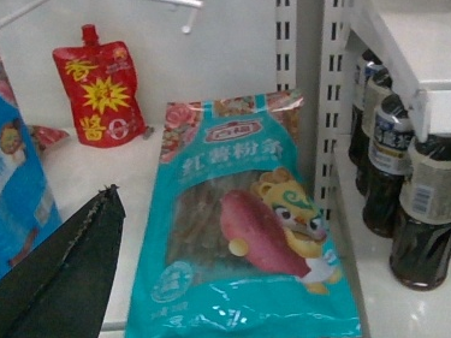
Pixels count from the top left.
shift to point the jaws at the teal snack bag at pixel <239, 223>: Left 4 cm and down 28 cm.
the teal snack bag at pixel <239, 223> forward separation from the fingertips along the gripper's pointing direction: 28 cm.
